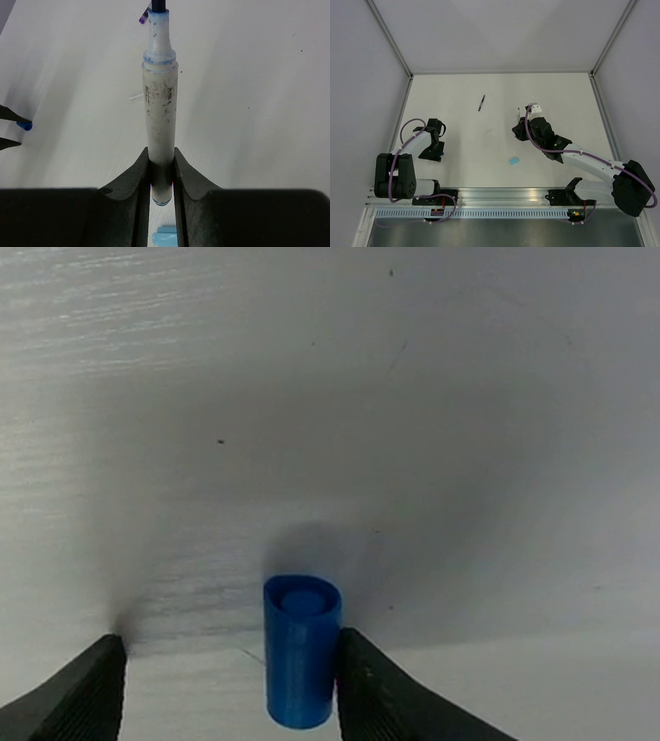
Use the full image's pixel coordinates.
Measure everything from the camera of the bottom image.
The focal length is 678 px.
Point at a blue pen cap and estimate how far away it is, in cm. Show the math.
Location: (302, 650)
Endpoints: (302, 576), (302, 728)
Apparent span = 728 - 576 = 152 px
Actual span: about 3.3 cm
Depth = focal length * actual span / apparent span = 678 * 3.3 / 152 = 14.7 cm
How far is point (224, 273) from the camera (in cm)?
11.1
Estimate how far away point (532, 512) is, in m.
0.136
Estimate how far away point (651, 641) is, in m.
0.155
